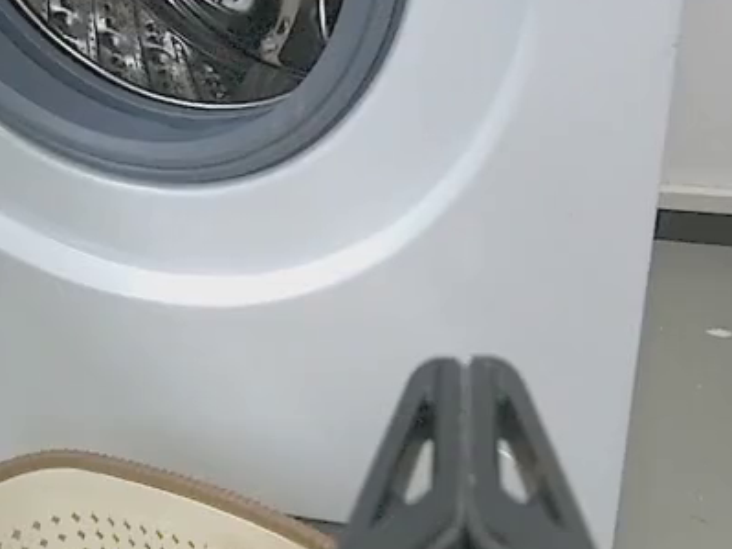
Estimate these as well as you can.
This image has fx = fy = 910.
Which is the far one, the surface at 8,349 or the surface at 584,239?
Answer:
the surface at 8,349
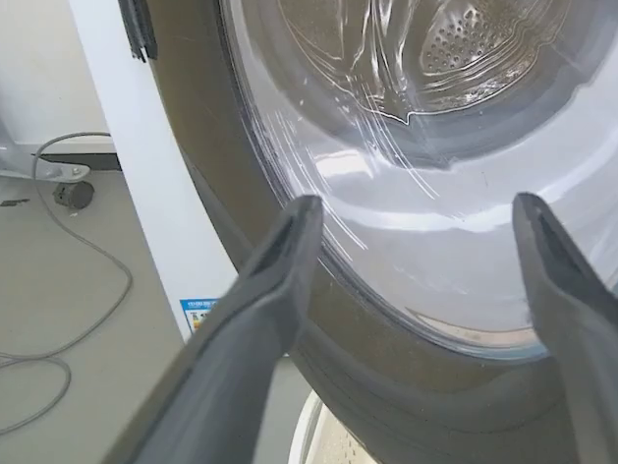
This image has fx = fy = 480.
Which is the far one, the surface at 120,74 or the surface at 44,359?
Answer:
the surface at 44,359
